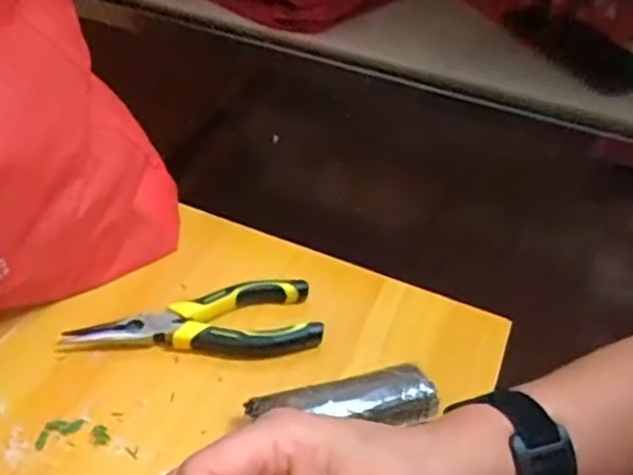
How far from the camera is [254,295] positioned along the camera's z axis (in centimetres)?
46.3

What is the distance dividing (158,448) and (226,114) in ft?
1.67

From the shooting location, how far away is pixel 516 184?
0.75 metres

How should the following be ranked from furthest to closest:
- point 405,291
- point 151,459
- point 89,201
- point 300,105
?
point 300,105 > point 405,291 > point 89,201 > point 151,459

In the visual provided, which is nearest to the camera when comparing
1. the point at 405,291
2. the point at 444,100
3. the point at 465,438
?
the point at 465,438

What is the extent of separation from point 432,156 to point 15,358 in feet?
1.61

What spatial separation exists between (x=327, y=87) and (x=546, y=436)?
48.5 cm

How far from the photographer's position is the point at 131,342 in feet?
1.39

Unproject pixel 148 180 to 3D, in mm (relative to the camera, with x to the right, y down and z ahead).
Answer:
(-124, -42, 488)

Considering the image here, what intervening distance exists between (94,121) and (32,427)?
19.9 cm

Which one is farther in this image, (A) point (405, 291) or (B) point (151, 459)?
(A) point (405, 291)

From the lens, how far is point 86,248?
1.432 feet

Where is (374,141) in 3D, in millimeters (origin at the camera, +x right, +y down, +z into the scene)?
(66, -111, 764)

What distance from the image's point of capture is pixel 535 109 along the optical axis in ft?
2.01

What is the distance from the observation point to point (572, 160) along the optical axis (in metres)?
0.68

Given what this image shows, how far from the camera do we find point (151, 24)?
0.72 m

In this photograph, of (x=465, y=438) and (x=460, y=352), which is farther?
(x=460, y=352)

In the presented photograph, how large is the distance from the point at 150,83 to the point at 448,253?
0.45 m

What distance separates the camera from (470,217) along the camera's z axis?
84.7cm

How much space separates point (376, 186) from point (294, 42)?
9.27 inches

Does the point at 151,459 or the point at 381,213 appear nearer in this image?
the point at 151,459

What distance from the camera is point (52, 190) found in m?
0.39

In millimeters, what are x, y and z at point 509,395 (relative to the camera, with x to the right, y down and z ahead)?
(91, 74, 312)
